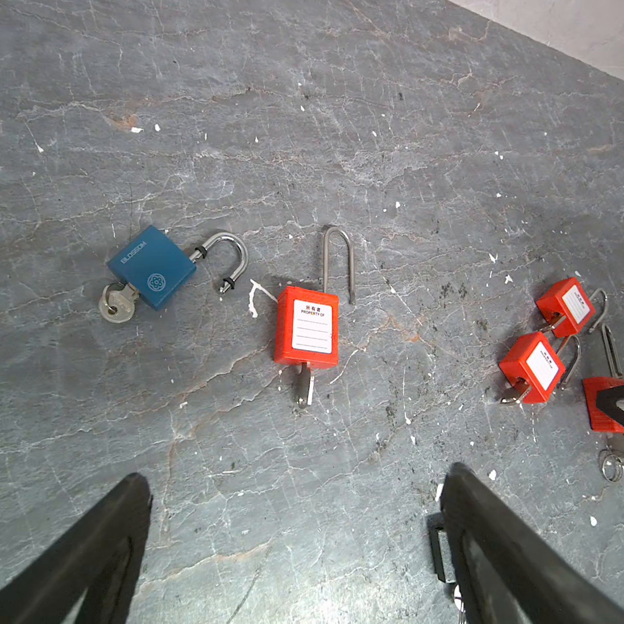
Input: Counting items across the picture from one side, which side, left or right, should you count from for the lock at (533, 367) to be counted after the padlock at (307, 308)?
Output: left
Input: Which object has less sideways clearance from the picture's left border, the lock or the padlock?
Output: the padlock
